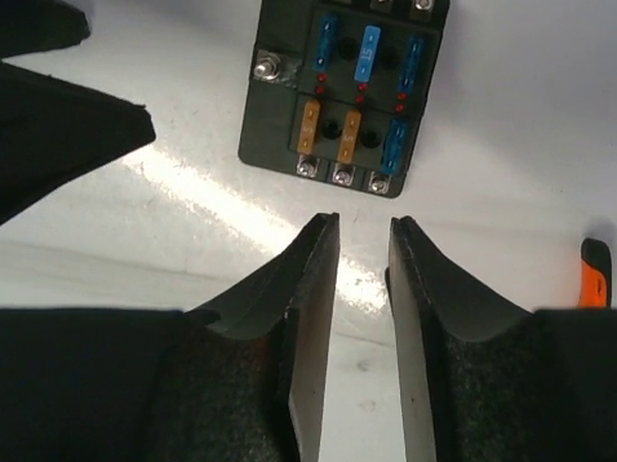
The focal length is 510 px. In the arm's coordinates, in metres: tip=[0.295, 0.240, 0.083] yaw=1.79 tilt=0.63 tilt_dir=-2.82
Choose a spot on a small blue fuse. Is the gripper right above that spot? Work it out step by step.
Small blue fuse: at (396, 138)
Where the gripper would land: (371, 171)
Offset right in the picture ≈ 0.011 m
Offset up in the picture ≈ 0.015 m
Picture right, in the arm's axes = (cos(yaw), sin(yaw)) = (cos(1.79), sin(1.79)) = (-0.217, 0.976)
Picture up, in the arm's axes = (-sin(yaw), cos(yaw)) = (-0.976, -0.217)
Move = offset right × picture right + offset up × picture up = 0.011 × (-0.217, 0.976) + 0.015 × (-0.976, -0.217) = (-0.017, 0.007) m
New position = tip + move = (0.295, 0.240) + (-0.017, 0.007) = (0.278, 0.247) m
Distance to move = √((-0.017)² + 0.007²) = 0.018 m
Lined up (within 0.02 m)? 0.018 < 0.02, so yes
